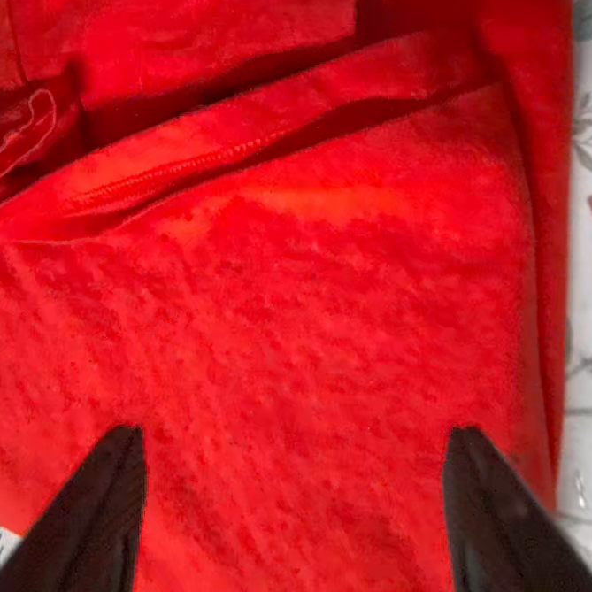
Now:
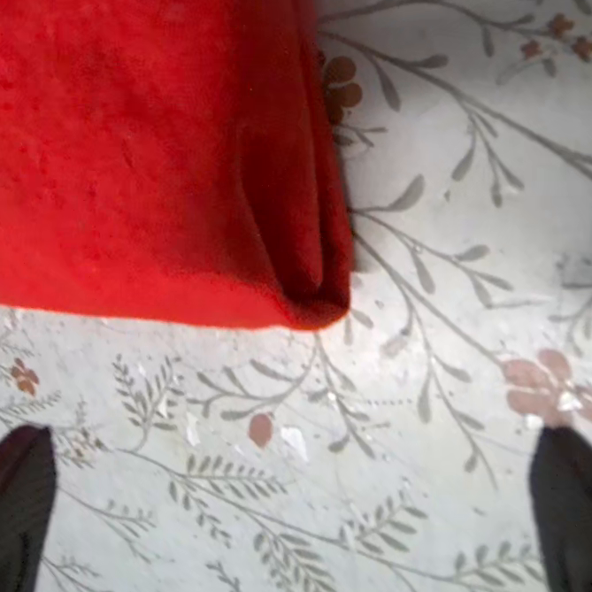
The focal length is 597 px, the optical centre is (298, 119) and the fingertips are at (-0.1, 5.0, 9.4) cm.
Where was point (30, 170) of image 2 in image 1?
[301, 590]
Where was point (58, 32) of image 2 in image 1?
[345, 491]
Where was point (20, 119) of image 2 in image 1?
[295, 542]
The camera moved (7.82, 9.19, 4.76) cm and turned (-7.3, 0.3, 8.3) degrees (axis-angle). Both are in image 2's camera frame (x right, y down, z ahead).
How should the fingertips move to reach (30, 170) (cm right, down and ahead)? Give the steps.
In image 1: (301, 590)
Lens distortion: small
Corrected for the turn = (301, 590) rotated by (7.3, -0.3, -8.3) degrees = (355, 473)
Shift in x = 355 - 30 = 325 px
Pixels from centre = 355 - 298 = 57 px
Depth = (focal length * move right - pixels from centre * move ahead) / shift = (597 * 7.82 - 57 * 4.76) / 325 = (4668.54 - 271.32) / 325 = 4397.22 / 325 = 13.5 cm
Right of the camera = (x - centre x) * depth / focal length = (30 - 298) * 13.5 / 597 = -6.1 cm
Down from the camera = (y - centre y) * depth / focal length = (170 - 119) * 13.5 / 597 = 1.2 cm
Offset = (right, down, depth) - fingertips = (-6.1, 1.2, 13.5) - (-0.1, 5.0, 9.4) = (-6.0, -3.8, 4.1) cm
Between the fingers? no
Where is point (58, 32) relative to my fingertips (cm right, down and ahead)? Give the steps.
In image 1: (345, 491)
Lens distortion: small, but non-square pixels can throw off triangulation
Depth by eye ~ 13.3 cm
Right of the camera = (x - centre x) * depth / focal length = (58 - 298) * 13.3 / 597 = -5.3 cm
Down from the camera = (y - centre y) * depth / focal length = (32 - 119) * 13.3 / 597 = -1.9 cm
Offset = (right, down, depth) - fingertips = (-5.3, -1.9, 13.3) - (-0.1, 5.0, 9.4) = (-5.2, -6.9, 3.9) cm
Between the fingers? no
